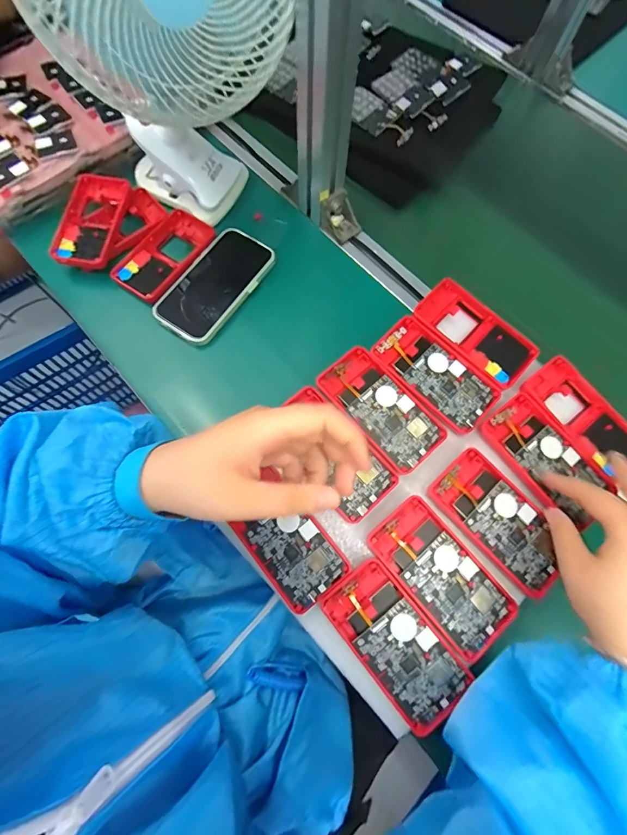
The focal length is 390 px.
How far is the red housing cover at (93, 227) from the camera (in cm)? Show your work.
Opposite edges: (107, 176), (80, 269)
Real size ≈ 11.5 cm
Apparent size = √((107 - 80)² + (269 - 176)²) = 97 px
Distance from the camera = focal length × real size / apparent size = 390 × 11.5 / 97 = 46.2 cm
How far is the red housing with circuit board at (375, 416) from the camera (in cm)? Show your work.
Opposite edges: (335, 362), (427, 457)
Real size ≈ 12.3 cm
Apparent size = √((427 - 335)² + (457 - 362)²) = 132 px
Distance from the camera = focal length × real size / apparent size = 390 × 12.3 / 132 = 36.3 cm
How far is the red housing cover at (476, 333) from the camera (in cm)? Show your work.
Opposite edges: (429, 291), (524, 371)
Real size ≈ 12.5 cm
Apparent size = √((524 - 429)² + (371 - 291)²) = 124 px
Distance from the camera = focal length × real size / apparent size = 390 × 12.5 / 124 = 39.3 cm
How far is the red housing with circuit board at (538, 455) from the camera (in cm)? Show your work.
Opposite edges: (491, 414), (591, 522)
Real size ≈ 13.5 cm
Apparent size = √((591 - 491)² + (522 - 414)²) = 147 px
Distance from the camera = focal length × real size / apparent size = 390 × 13.5 / 147 = 35.8 cm
